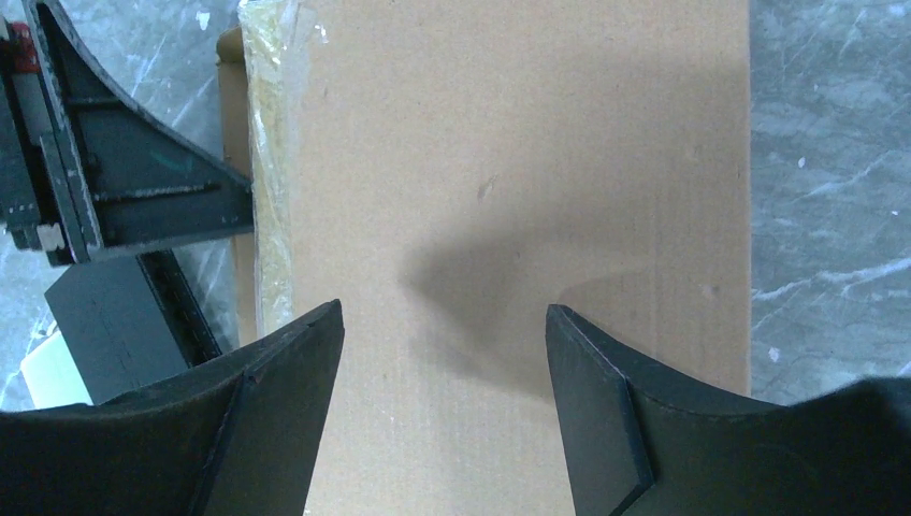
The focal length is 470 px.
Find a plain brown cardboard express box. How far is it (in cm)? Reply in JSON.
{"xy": [523, 172], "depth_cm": 15.4}
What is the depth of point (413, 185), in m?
0.167
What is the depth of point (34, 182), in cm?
17.3
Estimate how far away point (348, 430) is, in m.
0.179
